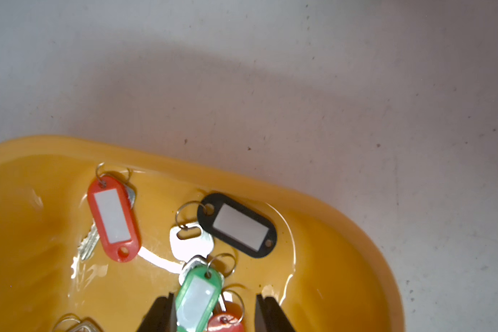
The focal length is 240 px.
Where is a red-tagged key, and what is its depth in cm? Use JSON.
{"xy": [108, 197], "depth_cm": 13.8}
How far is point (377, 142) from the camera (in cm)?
13.2
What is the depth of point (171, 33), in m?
0.128
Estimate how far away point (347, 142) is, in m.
0.133
